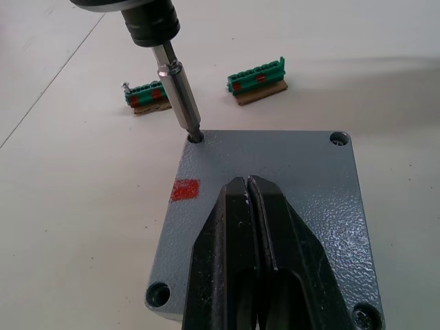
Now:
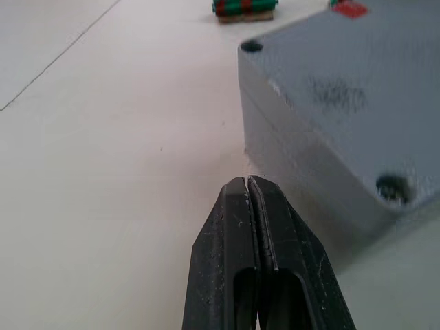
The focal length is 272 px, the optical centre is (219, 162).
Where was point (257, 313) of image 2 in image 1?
on the gripper
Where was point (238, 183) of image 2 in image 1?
on the gripper
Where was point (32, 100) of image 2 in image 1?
out of view
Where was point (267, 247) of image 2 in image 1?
on the gripper
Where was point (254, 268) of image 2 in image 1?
on the gripper
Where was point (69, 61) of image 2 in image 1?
out of view
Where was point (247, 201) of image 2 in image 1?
on the gripper
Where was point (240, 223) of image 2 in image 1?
on the gripper
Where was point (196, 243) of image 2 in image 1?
on the gripper
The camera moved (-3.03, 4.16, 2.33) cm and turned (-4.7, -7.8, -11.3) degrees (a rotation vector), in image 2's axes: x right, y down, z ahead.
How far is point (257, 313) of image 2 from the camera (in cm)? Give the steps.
In image 1: it moves with the camera, so can't triangulate
Depth ≈ 6.5 cm
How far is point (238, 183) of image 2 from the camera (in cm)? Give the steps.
In image 1: it moves with the camera, so can't triangulate
Depth ≈ 8.3 cm
